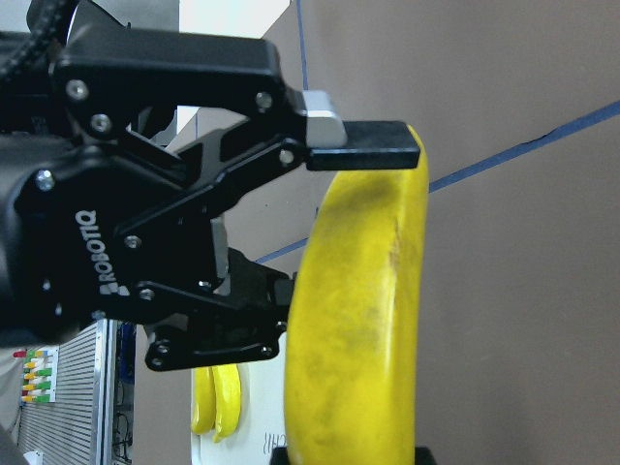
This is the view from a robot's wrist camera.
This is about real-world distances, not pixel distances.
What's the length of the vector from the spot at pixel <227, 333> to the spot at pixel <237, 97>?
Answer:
Approximately 11.3 cm.
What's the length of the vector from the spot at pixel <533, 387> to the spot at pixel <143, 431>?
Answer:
Approximately 96.8 cm.
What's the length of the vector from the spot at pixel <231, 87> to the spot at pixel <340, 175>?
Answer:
Approximately 5.7 cm.
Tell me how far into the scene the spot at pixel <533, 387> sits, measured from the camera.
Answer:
The depth is 35.1 cm.
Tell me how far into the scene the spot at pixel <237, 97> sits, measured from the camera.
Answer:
The camera is 13.2 cm from the spot at pixel <237, 97>.
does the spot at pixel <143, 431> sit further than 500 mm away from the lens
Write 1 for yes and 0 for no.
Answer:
1
